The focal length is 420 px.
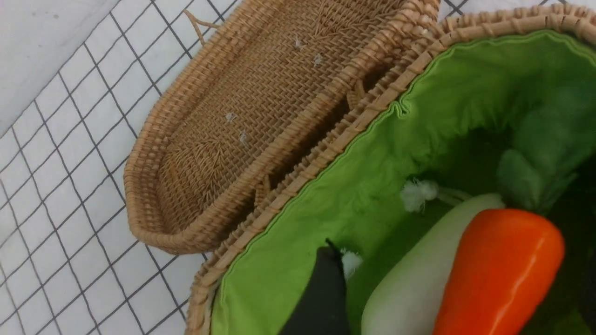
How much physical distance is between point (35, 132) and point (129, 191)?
251 millimetres

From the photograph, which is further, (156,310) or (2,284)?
(2,284)

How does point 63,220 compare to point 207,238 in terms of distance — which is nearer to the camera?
point 207,238

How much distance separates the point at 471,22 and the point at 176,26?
1.068ft

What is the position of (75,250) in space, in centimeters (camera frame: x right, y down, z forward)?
(-23.5, 8.2, 44.3)

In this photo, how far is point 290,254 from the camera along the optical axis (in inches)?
10.91

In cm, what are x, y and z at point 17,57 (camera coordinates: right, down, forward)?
(-31.2, -12.8, 46.5)

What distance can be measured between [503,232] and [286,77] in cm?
19.5

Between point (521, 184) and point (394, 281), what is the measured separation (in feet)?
0.29

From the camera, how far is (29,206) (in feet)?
1.60

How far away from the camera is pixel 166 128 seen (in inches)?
14.86

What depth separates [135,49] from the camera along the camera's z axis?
1.487ft

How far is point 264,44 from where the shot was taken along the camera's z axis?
1.180 ft

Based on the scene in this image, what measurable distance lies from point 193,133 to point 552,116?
0.27m

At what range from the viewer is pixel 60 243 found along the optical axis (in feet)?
1.49

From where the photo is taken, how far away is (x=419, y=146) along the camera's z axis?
0.27m

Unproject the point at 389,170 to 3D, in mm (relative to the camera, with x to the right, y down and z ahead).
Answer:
(59, -2, 279)

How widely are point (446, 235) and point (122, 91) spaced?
0.37 m

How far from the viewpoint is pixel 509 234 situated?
8.31 inches

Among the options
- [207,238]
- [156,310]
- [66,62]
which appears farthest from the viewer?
[66,62]

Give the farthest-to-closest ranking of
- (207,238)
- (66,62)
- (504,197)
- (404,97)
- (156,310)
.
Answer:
1. (66,62)
2. (156,310)
3. (207,238)
4. (504,197)
5. (404,97)

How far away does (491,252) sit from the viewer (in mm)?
213

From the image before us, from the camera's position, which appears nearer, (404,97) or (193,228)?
(404,97)
